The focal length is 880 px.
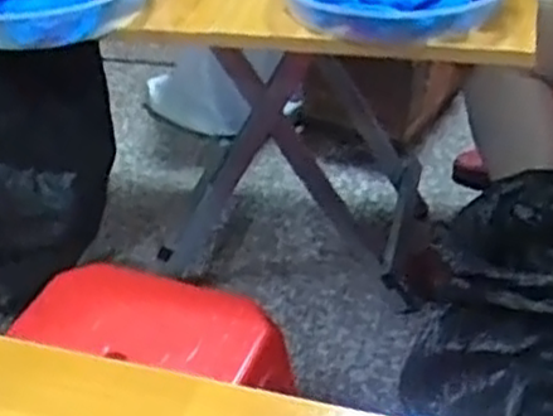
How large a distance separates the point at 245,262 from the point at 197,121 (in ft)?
1.337

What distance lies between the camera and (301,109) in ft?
4.993

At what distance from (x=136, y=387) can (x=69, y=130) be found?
2.946 ft

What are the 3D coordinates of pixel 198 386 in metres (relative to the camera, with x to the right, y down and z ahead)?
(-0.042, 0.096, 0.474)

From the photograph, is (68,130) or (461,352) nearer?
(461,352)

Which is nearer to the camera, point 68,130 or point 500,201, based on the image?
point 500,201

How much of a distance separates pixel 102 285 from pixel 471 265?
1.260 feet

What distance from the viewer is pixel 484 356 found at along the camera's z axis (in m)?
0.905

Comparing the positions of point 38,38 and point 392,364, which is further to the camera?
point 392,364

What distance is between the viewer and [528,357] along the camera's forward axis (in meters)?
0.888

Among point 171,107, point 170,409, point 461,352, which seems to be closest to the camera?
point 170,409

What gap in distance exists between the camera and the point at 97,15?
838 millimetres

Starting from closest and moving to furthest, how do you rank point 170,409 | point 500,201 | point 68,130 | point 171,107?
point 170,409 → point 500,201 → point 68,130 → point 171,107

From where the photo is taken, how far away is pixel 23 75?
1.245 m

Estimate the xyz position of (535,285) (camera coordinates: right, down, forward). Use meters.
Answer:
(0.263, 0.079, 0.890)

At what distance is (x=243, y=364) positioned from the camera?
860mm

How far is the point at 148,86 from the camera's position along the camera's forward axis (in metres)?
1.724

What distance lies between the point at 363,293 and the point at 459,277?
351mm

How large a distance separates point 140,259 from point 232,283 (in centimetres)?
15.6

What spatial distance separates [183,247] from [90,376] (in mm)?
906

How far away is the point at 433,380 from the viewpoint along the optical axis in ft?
3.084

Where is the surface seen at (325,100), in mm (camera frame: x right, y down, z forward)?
(81, -177, 1459)

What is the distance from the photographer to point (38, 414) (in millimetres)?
468
